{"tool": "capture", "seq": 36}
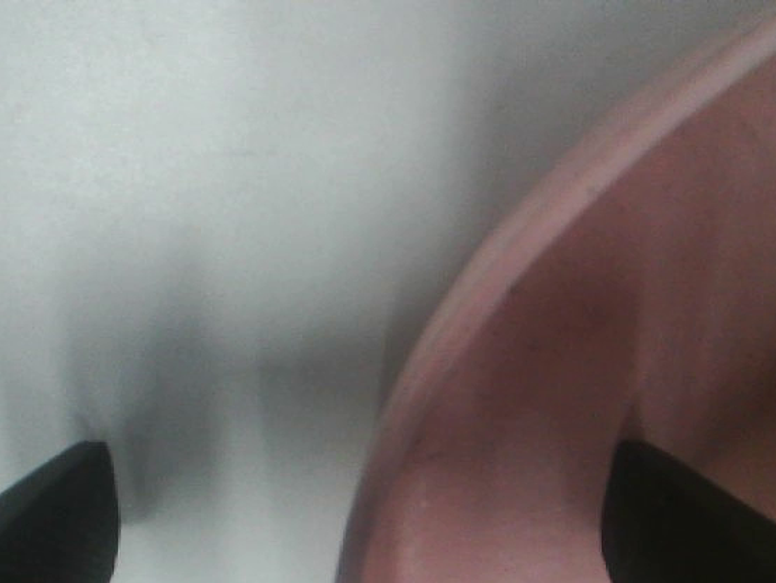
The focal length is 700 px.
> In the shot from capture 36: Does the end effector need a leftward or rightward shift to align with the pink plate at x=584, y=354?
right
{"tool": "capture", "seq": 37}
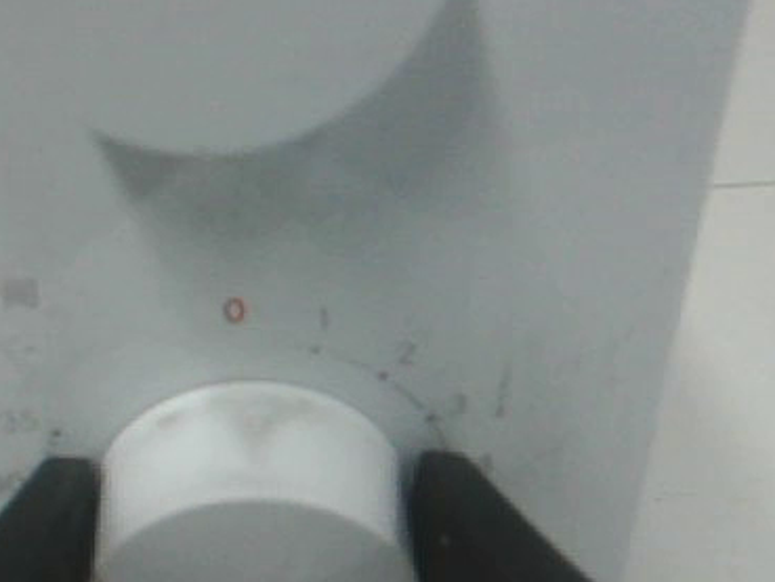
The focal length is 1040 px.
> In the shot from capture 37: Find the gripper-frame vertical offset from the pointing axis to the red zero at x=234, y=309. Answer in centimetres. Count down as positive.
-2.7
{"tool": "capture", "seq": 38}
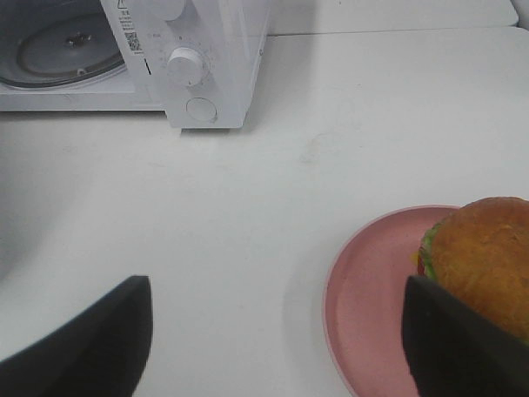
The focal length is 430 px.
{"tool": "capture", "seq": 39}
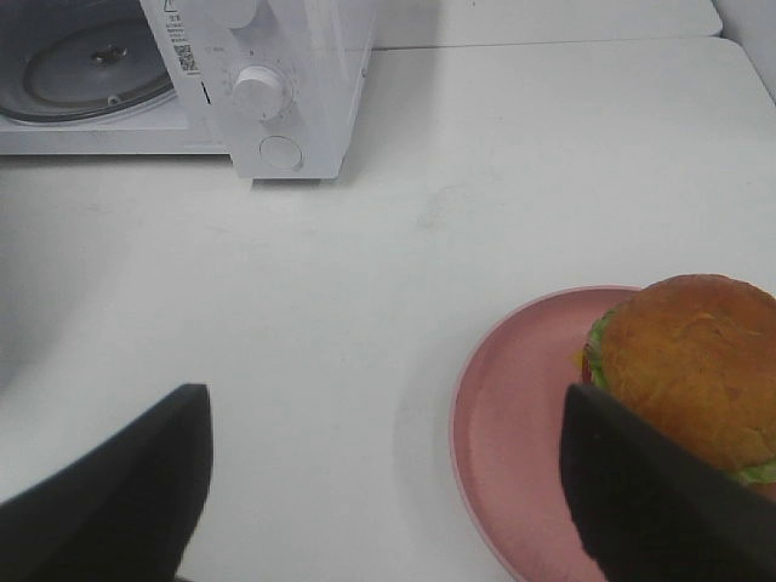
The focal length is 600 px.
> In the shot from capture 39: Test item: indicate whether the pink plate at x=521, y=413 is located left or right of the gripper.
right
